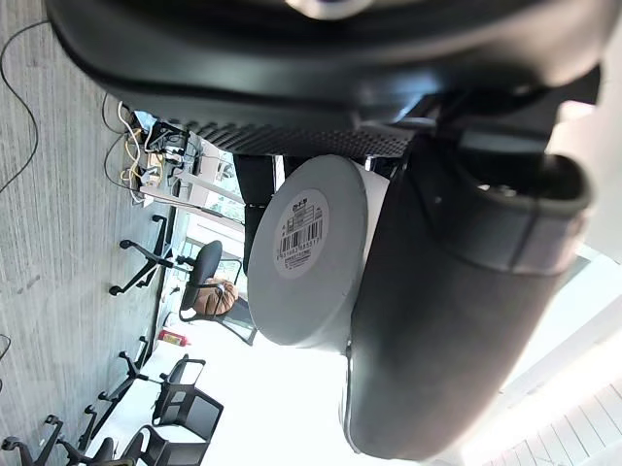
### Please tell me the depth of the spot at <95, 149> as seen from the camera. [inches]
50.1 in.

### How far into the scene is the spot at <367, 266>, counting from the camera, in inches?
2.4 in.

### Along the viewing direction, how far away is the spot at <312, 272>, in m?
0.081 m.

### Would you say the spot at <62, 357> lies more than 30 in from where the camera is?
Yes.

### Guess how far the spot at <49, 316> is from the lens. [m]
1.377 m.

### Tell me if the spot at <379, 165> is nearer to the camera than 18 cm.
Yes.

